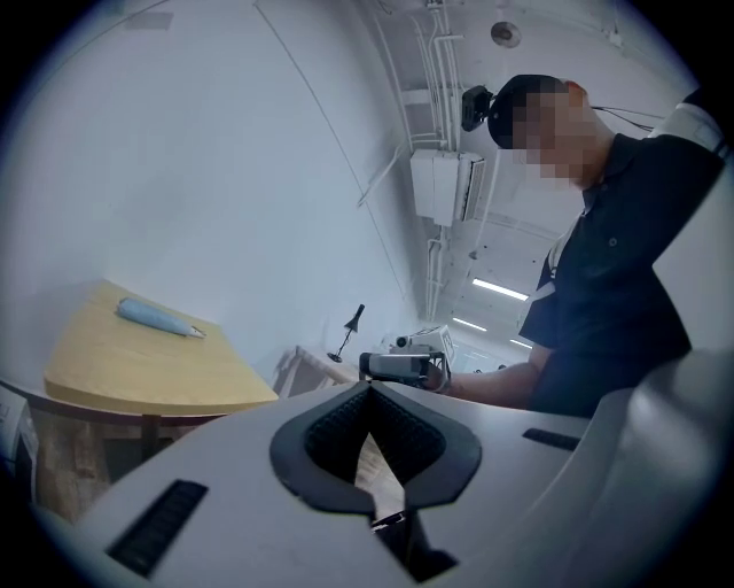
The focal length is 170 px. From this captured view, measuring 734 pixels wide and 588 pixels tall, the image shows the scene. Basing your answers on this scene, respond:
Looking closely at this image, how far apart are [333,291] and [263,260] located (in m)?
0.742

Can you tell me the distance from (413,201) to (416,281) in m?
2.216

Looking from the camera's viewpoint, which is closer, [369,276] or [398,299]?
[369,276]

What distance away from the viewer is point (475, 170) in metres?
1.354

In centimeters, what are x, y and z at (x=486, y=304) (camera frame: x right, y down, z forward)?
(408.3, 36.6, 526.1)

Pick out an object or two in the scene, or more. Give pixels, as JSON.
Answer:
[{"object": "umbrella", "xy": [155, 318]}]

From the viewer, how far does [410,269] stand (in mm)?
3488

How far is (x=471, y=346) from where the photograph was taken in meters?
6.140

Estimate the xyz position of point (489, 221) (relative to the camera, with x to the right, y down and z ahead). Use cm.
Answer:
(191.1, -115.3, 228.6)

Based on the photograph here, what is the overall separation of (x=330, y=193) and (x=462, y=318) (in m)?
6.755

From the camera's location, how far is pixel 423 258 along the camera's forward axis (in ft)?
13.131

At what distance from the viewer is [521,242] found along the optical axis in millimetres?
2505

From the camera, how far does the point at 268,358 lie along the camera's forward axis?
1138 millimetres

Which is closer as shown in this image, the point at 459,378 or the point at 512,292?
the point at 459,378

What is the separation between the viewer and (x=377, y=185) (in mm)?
1607

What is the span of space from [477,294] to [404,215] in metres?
4.156

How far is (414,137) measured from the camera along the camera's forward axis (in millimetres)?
1500

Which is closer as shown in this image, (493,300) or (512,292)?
(512,292)
